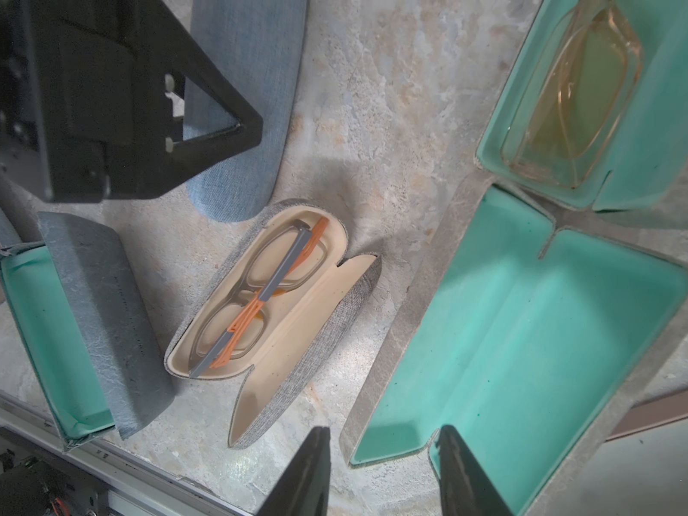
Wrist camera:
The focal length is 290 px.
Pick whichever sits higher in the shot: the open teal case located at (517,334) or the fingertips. The open teal case located at (517,334) is higher in the shot.
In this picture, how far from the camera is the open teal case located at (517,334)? I'd say 7 inches.
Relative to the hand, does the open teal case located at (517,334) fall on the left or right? right
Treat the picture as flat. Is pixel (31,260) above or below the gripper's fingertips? Pixel (31,260) appears above the gripper's fingertips in the picture.
